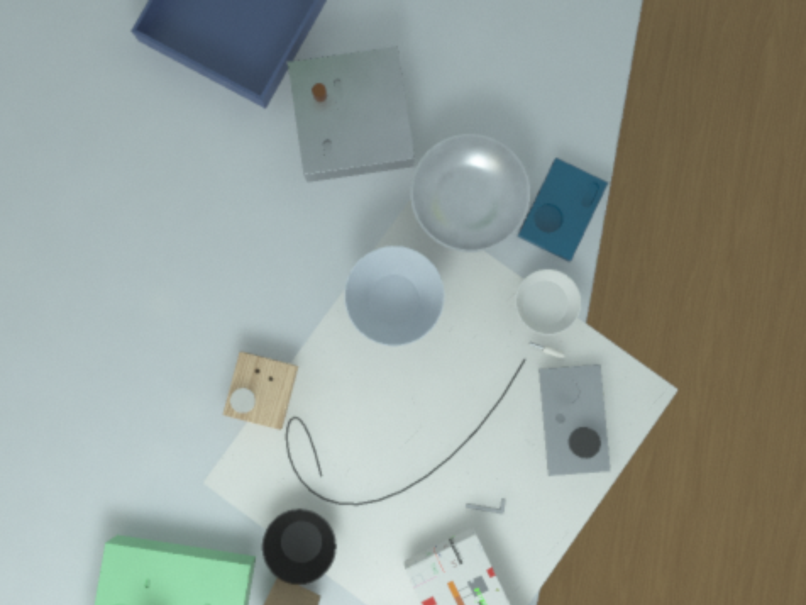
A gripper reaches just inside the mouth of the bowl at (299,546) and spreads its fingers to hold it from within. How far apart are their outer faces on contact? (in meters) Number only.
0.08

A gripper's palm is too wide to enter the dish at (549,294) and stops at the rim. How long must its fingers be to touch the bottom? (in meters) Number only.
0.02

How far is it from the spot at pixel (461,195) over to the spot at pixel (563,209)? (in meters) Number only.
0.12

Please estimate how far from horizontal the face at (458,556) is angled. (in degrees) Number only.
1

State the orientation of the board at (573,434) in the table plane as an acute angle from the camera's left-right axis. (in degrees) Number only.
86

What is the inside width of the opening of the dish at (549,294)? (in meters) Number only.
0.08

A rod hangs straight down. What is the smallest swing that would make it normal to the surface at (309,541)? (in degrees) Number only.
0

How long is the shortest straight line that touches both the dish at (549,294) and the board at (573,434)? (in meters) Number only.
0.04

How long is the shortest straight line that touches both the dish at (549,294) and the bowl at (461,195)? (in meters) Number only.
0.05

